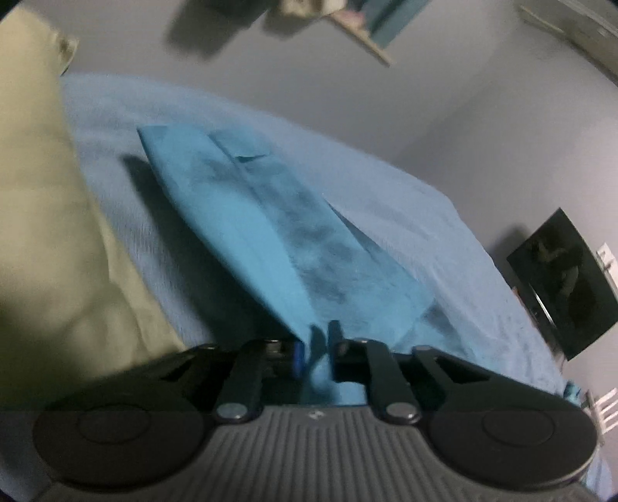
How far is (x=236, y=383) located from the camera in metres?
0.07

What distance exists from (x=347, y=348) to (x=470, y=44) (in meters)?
2.38

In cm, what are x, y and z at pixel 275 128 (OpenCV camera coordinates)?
(-5.9, -19.2, 38.9)

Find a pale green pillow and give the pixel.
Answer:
(46, 232)

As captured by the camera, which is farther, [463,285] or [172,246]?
[463,285]

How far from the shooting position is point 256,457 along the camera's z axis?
0.05 metres

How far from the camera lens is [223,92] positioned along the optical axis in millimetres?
1175

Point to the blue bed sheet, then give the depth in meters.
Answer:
(386, 216), 0.402 meters

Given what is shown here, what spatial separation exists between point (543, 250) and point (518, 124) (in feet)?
3.12

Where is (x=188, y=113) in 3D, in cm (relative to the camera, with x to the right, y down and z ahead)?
(-14.9, -17.0, 28.1)

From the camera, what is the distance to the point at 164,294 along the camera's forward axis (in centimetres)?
14.3

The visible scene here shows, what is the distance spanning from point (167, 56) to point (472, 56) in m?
2.05

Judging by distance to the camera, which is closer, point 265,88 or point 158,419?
point 158,419

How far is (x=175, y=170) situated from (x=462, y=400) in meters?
0.17

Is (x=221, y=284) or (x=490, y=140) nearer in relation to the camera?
(x=221, y=284)

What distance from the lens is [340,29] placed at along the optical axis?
44.68 inches

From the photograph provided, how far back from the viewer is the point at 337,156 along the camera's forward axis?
1.447ft

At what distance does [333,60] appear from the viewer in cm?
128.8

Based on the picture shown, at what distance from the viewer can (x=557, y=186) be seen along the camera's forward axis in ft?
4.55
